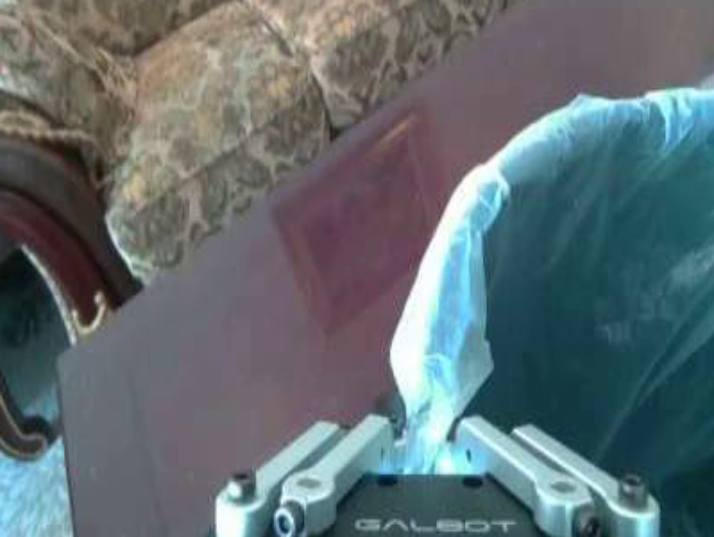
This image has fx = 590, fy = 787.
**Question:** Tell me how far into the scene pixel (561, 421) sits, measured from the camera. Tell me briefly.
**Answer:** The range from the camera to pixel (561, 421) is 268 mm.

**Question:** So how far is pixel (210, 342) from pixel (215, 192)? Tell me briefly.
**Answer:** The straight-line distance between pixel (210, 342) and pixel (215, 192) is 555 mm.

**Question:** Give the depth of pixel (555, 500) relative to the camera. Tell me briefly.
**Answer:** Pixel (555, 500) appears at a camera distance of 125 mm.

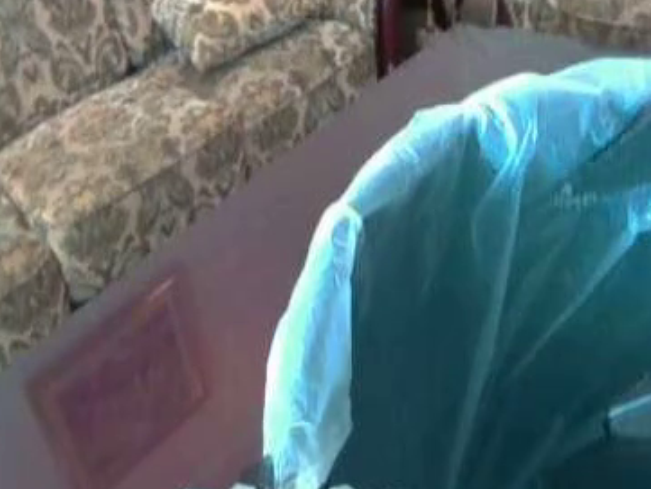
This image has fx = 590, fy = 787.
**Question:** Tell me how far into the scene pixel (238, 58) sits, measured from the camera. Tell me briefly.
**Answer:** The range from the camera to pixel (238, 58) is 1815 mm.

**Question:** So how far is pixel (40, 56) from pixel (22, 136)? Tell me briefly.
**Answer:** The straight-line distance between pixel (40, 56) and pixel (22, 136) is 199 mm.

**Question:** Give the depth of pixel (247, 40) relative to the camera. Tell me briefly.
**Answer:** Pixel (247, 40) appears at a camera distance of 1812 mm.

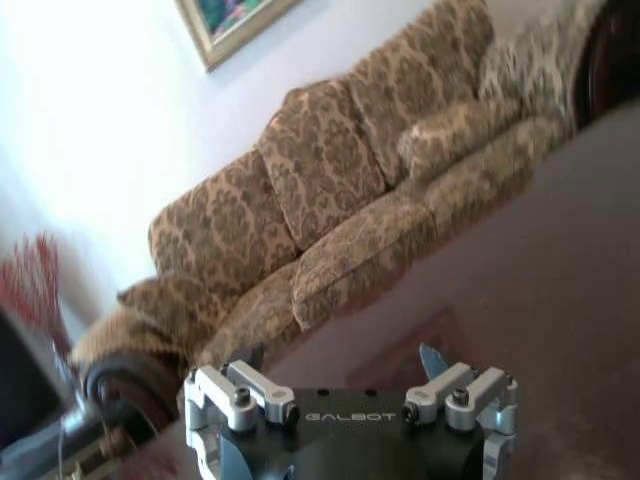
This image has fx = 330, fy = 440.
**Question:** Tell me how far into the scene pixel (51, 65) sits, measured from the camera. Tell me briefly.
**Answer:** The range from the camera to pixel (51, 65) is 1943 mm.

**Question:** So how far is pixel (79, 272) from pixel (601, 287)? Tell me briefly.
**Answer:** The straight-line distance between pixel (79, 272) and pixel (601, 287) is 2670 mm.

**Question:** Give the depth of pixel (550, 318) relative to the camera. Tell me briefly.
**Answer:** Pixel (550, 318) appears at a camera distance of 432 mm.

